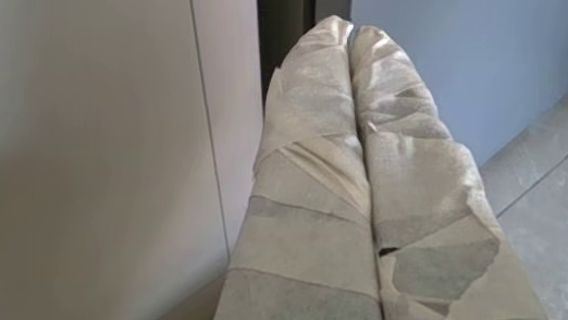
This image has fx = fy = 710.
**Question:** Hey, which is nearer the camera, the point at (499, 102) or the point at (151, 28)?
**Answer:** the point at (151, 28)

**Question:** Range to the point at (483, 93)?
**Answer:** 36.3 inches

**Question:** What's the straight distance from the point at (223, 157) over to the point at (56, 241)?
**Answer:** 7.5 inches

**Question:** Which is farther away in this picture, the point at (112, 110) or the point at (223, 157)?
**Answer:** the point at (223, 157)

